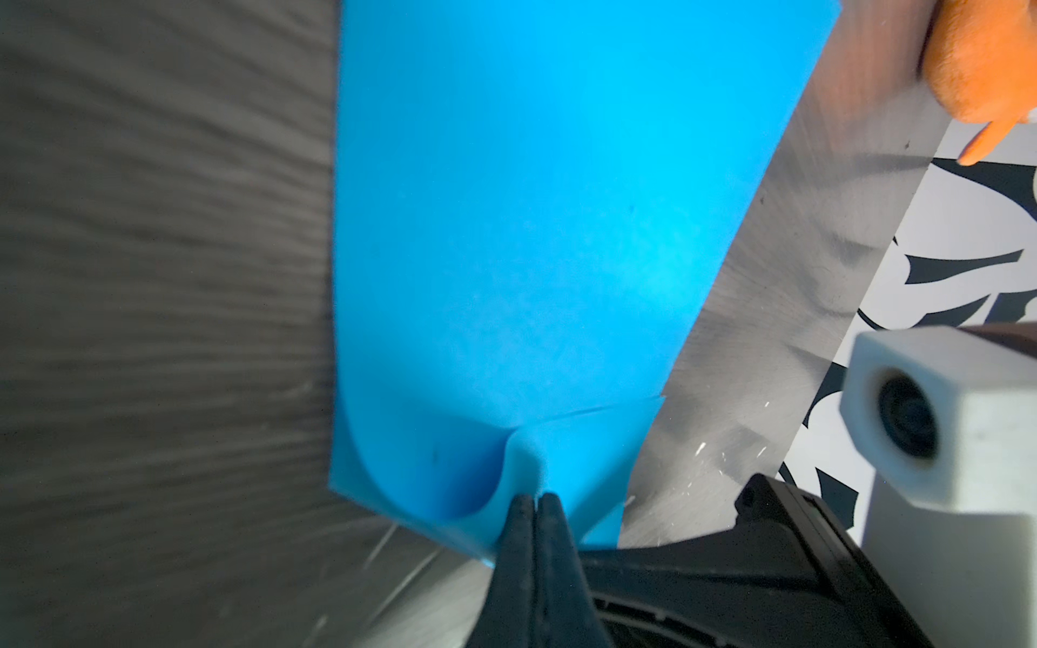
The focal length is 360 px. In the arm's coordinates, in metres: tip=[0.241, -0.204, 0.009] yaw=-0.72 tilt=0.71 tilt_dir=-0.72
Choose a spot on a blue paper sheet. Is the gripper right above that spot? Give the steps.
Blue paper sheet: at (522, 224)
Spot straight below the gripper: (521, 513)
Gap right in the image ≈ 0.000 m
Gap up in the image ≈ 0.072 m
Image right, in the arm's axes = (cos(yaw), sin(yaw)) = (cos(-0.72), sin(-0.72)) = (0.752, -0.659)
Image up, in the arm's axes = (-sin(yaw), cos(yaw)) = (0.659, 0.752)
Move = gap right × image right + gap up × image up = 0.000 × (0.752, -0.659) + 0.072 × (0.659, 0.752) = (0.047, 0.054) m
Goal = tip + move = (0.241, -0.204) + (0.047, 0.054) = (0.288, -0.150) m
Distance to move = √(0.047² + 0.054²) = 0.072 m
Lined up (within 0.02 m)? 0.072 ≥ 0.02, so no
